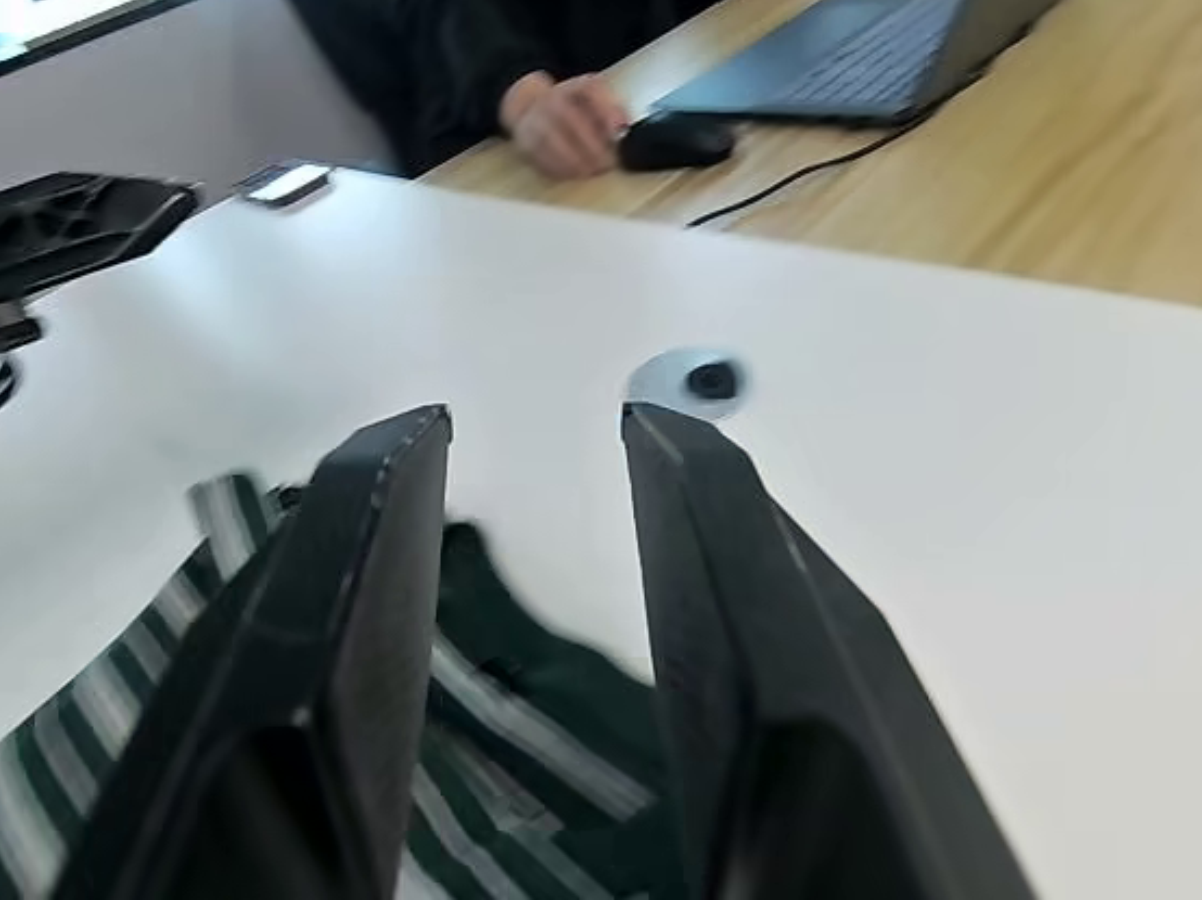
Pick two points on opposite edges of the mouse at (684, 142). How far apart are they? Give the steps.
Real size: about 9.9 cm
Edges: (619, 142), (734, 142)
Size in pixels = 734 - 619 = 115 px
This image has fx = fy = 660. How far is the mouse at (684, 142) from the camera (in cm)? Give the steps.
Depth = focal length * real size / size in pixels = 660 * 9.9 / 115 = 56.8 cm
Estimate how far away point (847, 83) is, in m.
0.573
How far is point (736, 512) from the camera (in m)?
0.067
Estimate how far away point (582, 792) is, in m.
0.192
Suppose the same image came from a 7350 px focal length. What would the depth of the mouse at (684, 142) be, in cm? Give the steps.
Depth = focal length * real size / size in pixels = 7350 * 9.9 / 115 = 632.7 cm
